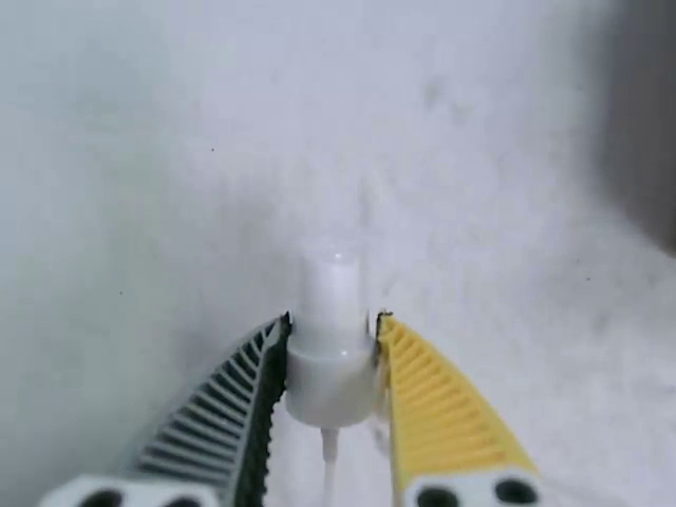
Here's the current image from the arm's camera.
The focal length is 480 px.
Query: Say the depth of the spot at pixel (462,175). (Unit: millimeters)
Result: Approx. 178 millimeters
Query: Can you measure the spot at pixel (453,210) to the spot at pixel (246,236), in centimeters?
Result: Approx. 7.8 centimeters
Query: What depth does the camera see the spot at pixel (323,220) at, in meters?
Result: Approx. 0.180 meters
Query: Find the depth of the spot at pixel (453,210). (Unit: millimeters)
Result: Approx. 175 millimeters
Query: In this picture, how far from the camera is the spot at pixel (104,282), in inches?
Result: Approx. 7.3 inches
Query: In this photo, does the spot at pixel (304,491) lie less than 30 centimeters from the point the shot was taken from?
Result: Yes
